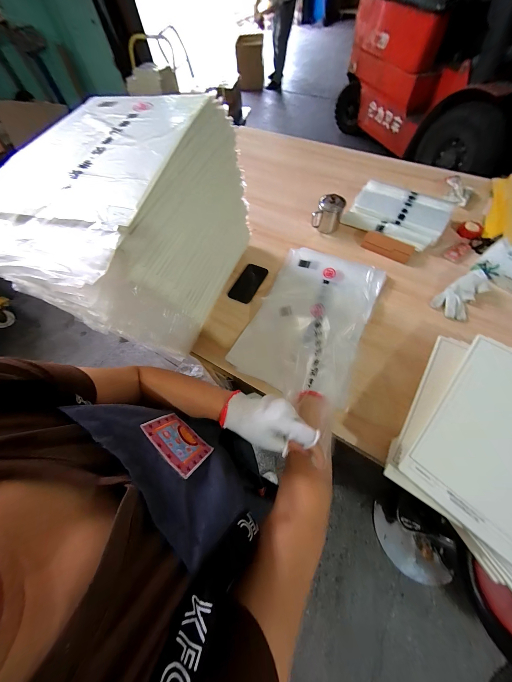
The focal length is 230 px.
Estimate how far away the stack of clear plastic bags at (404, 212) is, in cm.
79.6
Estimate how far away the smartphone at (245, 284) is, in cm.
74.8
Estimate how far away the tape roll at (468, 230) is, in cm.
76.9
